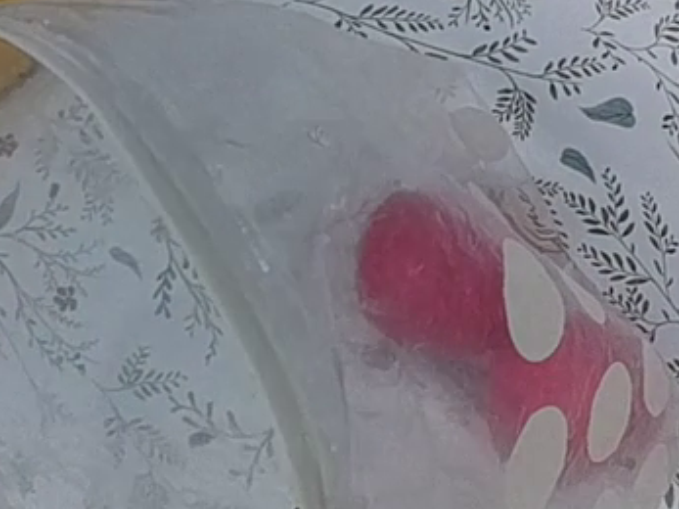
The distance from the surface at [184, 357] to the surface at [419, 53] is 0.204 meters.
The range from the camera to the surface at [419, 53] is 0.355 meters.
Relative to the camera, the surface at [402, 14] sits at a depth of 0.363 meters.
The surface at [402, 14] and the surface at [605, 34] sit about 0.121 meters from each other.
The surface at [184, 357] sits 0.318 meters from the camera.
A straight line from the surface at [580, 231] to the surface at [130, 280] would be 0.229 meters long.
The front-to-back separation from the surface at [181, 449] back to the surface at [605, 34] is 0.048 meters.
